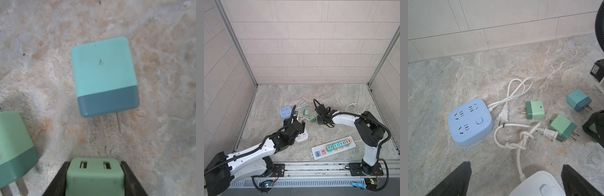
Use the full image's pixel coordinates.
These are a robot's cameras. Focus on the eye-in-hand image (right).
offset from gripper axis to the white square socket block at 535,185	Right: 3.6 cm; down: 11.4 cm
the white square socket block at 535,185 distance to camera	18.9 cm
